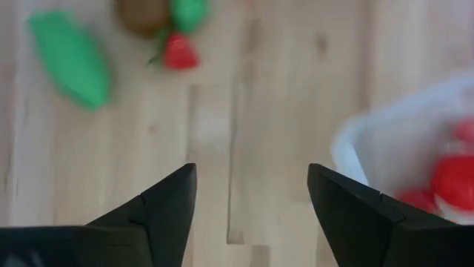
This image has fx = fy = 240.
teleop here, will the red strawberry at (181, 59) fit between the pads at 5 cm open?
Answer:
yes
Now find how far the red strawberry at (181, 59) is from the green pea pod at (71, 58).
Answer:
9.3 cm
